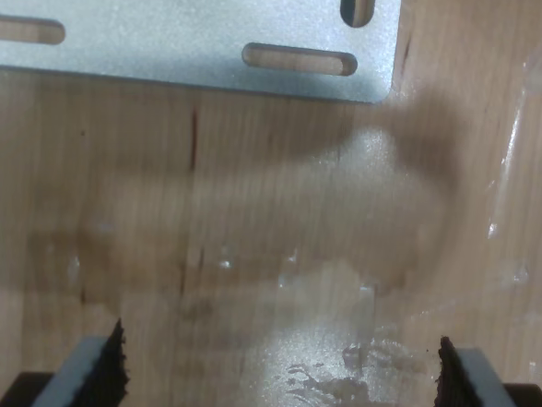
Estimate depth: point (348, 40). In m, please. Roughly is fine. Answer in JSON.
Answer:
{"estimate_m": 0.15}
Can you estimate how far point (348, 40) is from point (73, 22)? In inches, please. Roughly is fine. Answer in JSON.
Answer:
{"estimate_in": 3}
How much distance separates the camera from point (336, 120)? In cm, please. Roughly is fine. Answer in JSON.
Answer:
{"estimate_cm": 16}
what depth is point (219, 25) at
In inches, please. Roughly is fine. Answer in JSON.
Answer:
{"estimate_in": 6}
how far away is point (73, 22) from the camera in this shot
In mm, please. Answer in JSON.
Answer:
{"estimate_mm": 144}
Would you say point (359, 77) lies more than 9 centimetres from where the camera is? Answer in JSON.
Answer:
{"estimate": true}
